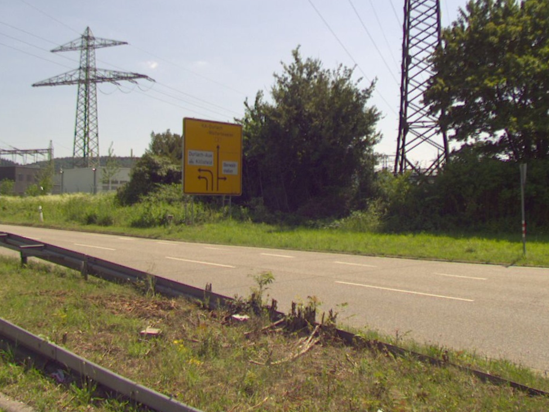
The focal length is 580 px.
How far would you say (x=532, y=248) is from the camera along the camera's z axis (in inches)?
778

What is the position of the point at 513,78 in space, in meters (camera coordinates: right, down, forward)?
(10.07, -5.25, 25.10)

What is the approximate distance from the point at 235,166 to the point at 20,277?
62.0 feet

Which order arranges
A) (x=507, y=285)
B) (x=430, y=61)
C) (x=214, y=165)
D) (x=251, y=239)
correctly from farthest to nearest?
(x=430, y=61) → (x=214, y=165) → (x=251, y=239) → (x=507, y=285)

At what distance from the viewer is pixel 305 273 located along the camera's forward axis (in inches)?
536

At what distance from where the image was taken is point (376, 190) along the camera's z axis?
29053 millimetres

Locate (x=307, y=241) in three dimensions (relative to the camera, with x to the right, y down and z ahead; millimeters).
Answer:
(1241, 1318, 22532)

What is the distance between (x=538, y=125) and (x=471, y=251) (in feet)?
24.2

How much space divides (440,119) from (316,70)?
7.26m

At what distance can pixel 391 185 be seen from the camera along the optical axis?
28.6 m

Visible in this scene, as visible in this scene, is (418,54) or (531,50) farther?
(418,54)

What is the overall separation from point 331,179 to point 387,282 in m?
21.5

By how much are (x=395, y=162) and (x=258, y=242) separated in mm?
15150

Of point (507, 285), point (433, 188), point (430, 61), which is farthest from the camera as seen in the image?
point (430, 61)

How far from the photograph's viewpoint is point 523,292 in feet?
36.6

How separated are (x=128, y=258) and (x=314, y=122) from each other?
1623 cm

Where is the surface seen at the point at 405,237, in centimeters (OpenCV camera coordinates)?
(524, 119, 2392)

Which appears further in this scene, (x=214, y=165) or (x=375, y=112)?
(x=375, y=112)

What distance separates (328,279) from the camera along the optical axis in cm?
1228

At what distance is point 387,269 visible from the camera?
15.1 metres

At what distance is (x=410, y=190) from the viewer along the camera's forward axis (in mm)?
24942

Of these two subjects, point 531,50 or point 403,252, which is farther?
point 531,50

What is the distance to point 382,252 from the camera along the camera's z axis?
19326mm
